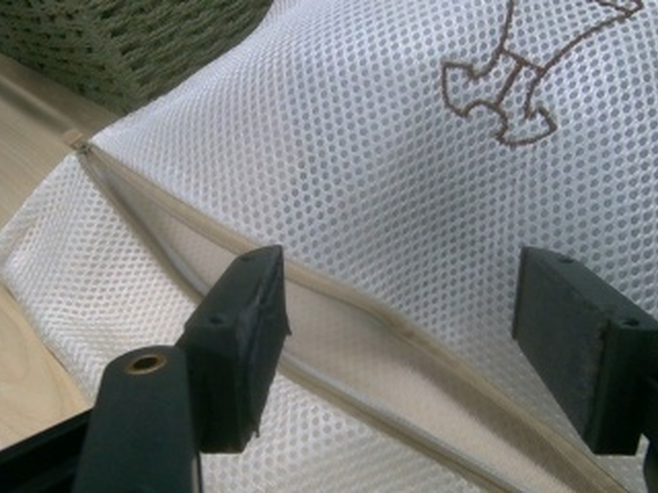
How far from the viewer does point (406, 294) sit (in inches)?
6.27

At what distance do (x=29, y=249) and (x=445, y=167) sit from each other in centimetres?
21.1

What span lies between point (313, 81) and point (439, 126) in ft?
0.156

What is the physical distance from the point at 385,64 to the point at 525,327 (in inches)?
3.86

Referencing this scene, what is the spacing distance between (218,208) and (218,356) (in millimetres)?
113

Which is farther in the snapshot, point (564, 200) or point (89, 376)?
point (89, 376)

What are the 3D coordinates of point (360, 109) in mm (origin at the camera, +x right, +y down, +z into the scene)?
(11, -47, 152)

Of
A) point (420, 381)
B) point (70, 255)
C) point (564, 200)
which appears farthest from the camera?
point (70, 255)

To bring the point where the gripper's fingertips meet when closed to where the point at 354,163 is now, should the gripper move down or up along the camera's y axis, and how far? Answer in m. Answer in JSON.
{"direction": "up", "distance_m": 0.035}

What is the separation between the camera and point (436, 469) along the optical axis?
0.510 ft

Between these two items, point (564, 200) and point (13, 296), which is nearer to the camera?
point (564, 200)

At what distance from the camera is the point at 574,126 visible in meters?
0.114

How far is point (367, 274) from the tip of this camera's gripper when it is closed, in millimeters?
49

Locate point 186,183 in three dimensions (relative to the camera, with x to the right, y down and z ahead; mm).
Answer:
(-56, -25, 181)

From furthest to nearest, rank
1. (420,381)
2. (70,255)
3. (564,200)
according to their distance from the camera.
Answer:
1. (70,255)
2. (420,381)
3. (564,200)

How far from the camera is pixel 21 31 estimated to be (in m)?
0.323

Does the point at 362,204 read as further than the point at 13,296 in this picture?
No

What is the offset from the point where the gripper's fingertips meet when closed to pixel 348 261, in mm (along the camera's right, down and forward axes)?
(-9, -1, 49)

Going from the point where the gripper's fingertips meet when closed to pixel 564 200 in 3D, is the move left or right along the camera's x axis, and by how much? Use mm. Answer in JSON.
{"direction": "right", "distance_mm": 47}

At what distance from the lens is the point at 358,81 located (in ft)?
0.500

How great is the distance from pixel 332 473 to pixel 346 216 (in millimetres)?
92

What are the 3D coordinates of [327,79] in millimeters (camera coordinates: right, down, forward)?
(0, -59, 156)

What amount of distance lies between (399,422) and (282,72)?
0.134 metres

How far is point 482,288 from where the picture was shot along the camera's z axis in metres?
0.141

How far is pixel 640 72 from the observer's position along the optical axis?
109mm

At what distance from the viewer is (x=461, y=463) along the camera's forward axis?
15.4 cm

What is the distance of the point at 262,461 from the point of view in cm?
16.7
